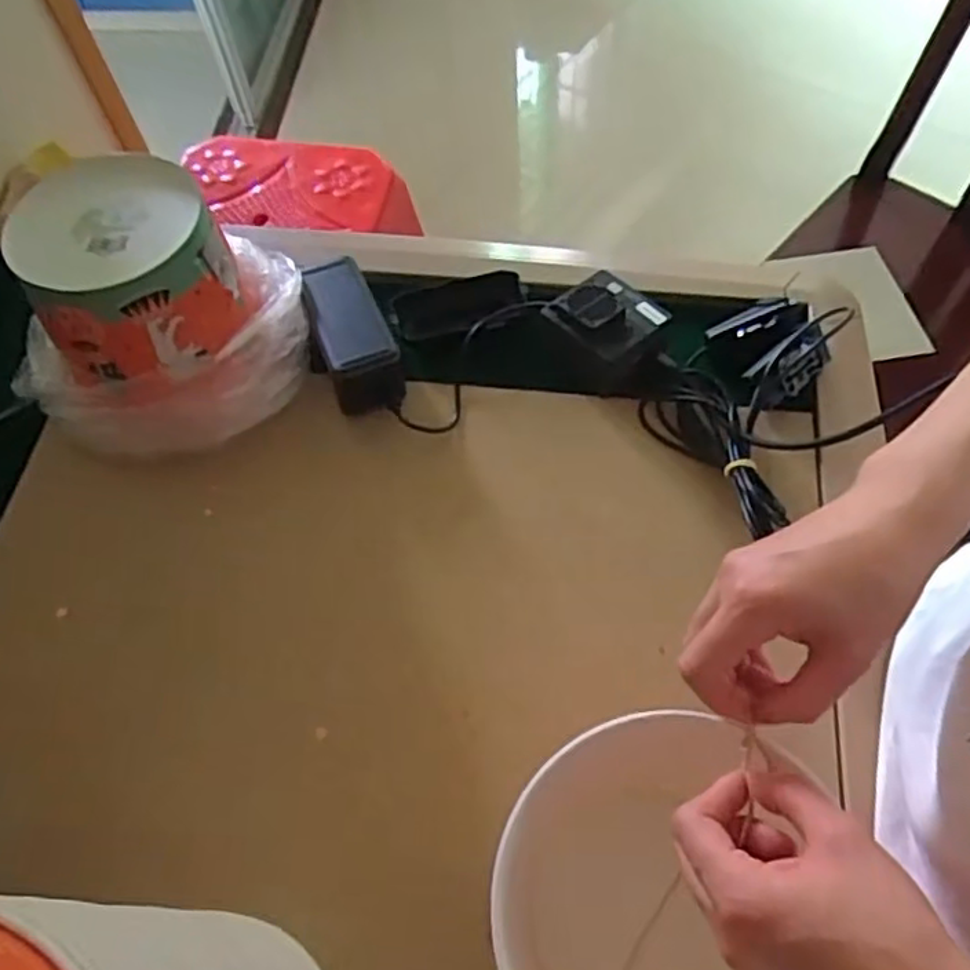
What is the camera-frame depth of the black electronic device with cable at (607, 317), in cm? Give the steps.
Opposite edges: (562, 293), (645, 349)
True size across the view ≈ 7.7 cm
Size in pixels = sqrt((645 - 562)^2 + (349 - 293)^2) = 100 px
Focal length ≈ 800 px
Depth = focal length * true size / size in pixels = 800 * 7.7 / 100 = 61.6 cm
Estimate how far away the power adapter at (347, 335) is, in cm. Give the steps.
Opposite edges: (323, 265), (383, 408)
True size across the view ≈ 12.3 cm
Size in pixels = sqrt((383 - 323)^2 + (408 - 265)^2) = 155 px
Depth = focal length * true size / size in pixels = 800 * 12.3 / 155 = 63.5 cm
